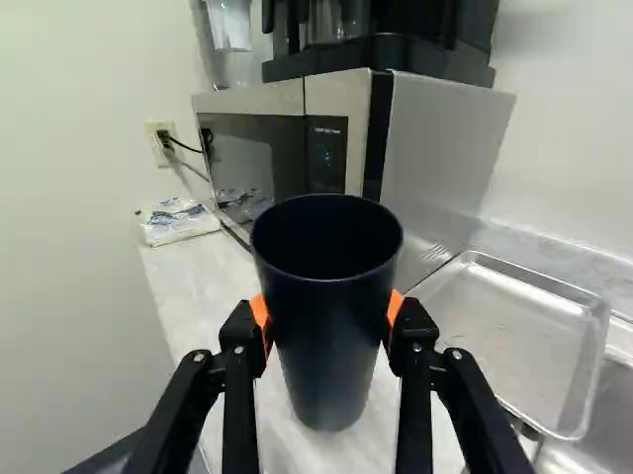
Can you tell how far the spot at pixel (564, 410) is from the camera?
Maybe 24.9 centimeters.

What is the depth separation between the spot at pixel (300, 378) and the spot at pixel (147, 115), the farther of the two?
44.2 centimeters behind.

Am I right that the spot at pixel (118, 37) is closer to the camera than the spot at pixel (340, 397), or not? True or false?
False

